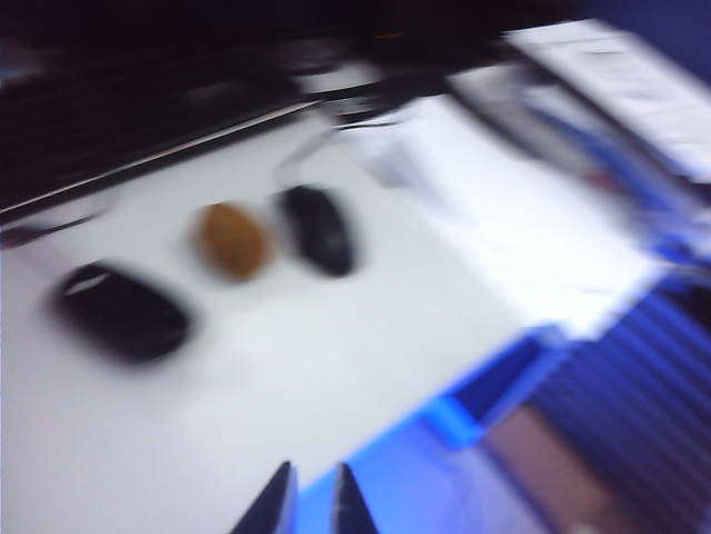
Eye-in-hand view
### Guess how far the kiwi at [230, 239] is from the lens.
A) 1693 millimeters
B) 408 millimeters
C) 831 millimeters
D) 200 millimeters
B

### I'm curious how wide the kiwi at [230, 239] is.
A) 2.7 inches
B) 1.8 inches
A

